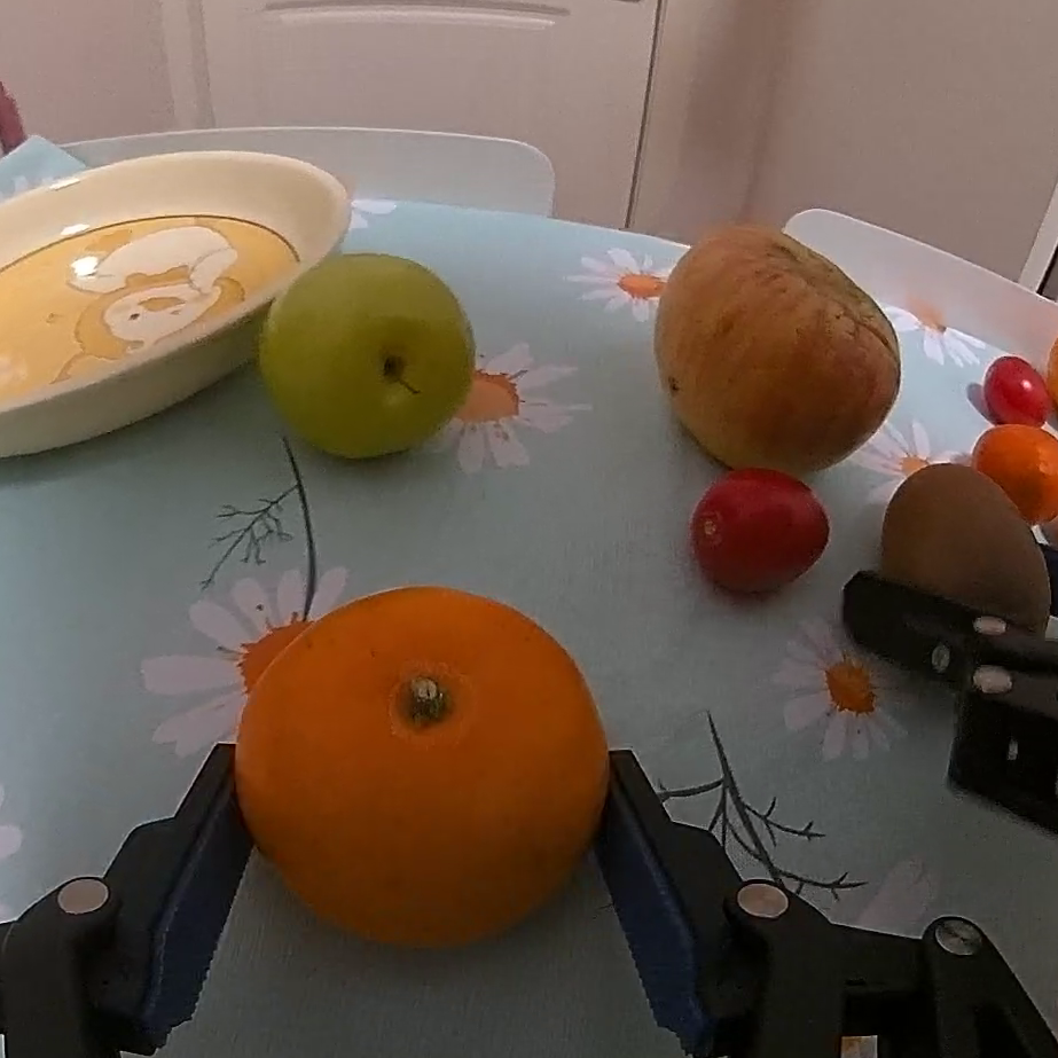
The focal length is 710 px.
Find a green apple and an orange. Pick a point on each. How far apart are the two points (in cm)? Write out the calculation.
Green apple: at (363, 347), depth ≈ 15.3 cm
Orange: at (421, 761), depth ≈ 8.2 cm
Difference across the image ≈ 7.5 cm
Depth difference = 15.3 − 8.2 = 7.1 cm
Distance = √(difference across the image² + depth difference²) = √(7.5² + 7.1²) = 10.3 cm
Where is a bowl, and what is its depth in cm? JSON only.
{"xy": [89, 300], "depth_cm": 23.4}
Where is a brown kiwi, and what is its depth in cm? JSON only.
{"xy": [956, 539], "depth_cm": 12.9}
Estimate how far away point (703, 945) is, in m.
0.067
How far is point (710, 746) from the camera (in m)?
0.134
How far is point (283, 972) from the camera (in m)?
0.107
